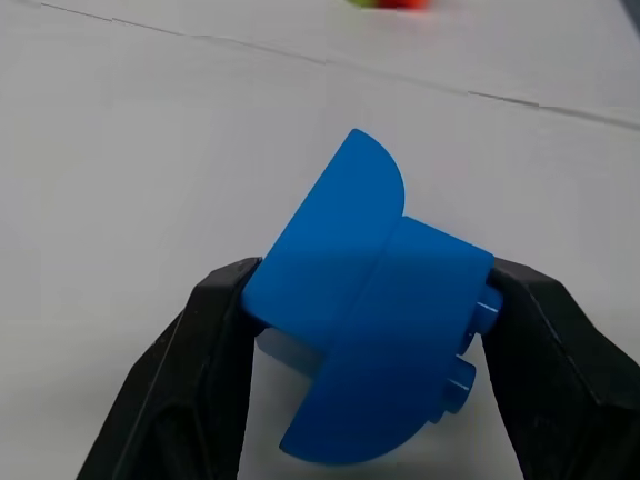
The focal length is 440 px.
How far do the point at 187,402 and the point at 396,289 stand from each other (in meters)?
0.040

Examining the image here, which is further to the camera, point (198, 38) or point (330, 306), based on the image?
point (198, 38)

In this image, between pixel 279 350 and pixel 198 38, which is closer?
pixel 279 350

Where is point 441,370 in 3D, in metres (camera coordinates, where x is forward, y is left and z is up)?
(0.075, -0.021, -0.022)

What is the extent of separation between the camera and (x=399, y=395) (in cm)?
7.3

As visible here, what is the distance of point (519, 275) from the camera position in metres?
0.081

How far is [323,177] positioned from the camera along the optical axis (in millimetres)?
94

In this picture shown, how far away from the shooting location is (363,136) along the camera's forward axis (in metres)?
0.100

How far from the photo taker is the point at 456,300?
7.9cm

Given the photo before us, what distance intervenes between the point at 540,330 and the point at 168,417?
5.8 cm

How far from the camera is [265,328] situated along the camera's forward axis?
82 mm

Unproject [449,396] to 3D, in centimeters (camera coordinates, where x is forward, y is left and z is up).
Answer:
(7.7, -2.3, -2.7)

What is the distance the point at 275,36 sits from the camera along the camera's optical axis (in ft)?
0.692

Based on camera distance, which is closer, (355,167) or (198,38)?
(355,167)

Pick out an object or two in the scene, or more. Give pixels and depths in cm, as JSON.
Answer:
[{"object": "blue block", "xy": [370, 343], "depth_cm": 7.6}]

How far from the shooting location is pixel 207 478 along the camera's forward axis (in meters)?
0.066

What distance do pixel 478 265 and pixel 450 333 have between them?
1.5 cm
